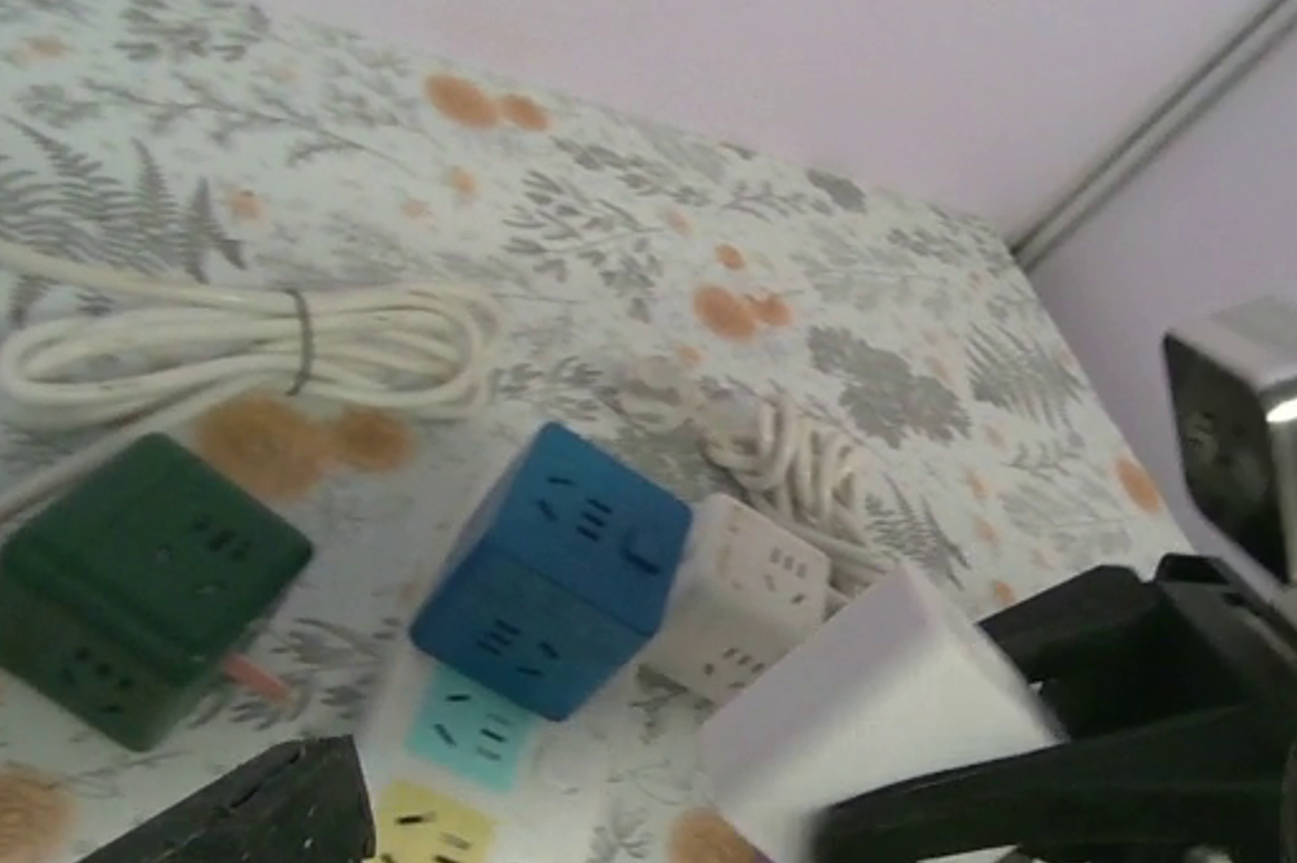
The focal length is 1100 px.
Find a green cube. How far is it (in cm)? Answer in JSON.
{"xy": [145, 571], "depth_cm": 27.7}
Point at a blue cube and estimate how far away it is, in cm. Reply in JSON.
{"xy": [546, 609], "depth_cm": 31.9}
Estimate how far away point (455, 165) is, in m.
0.55
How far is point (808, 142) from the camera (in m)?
0.77
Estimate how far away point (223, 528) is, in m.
0.30
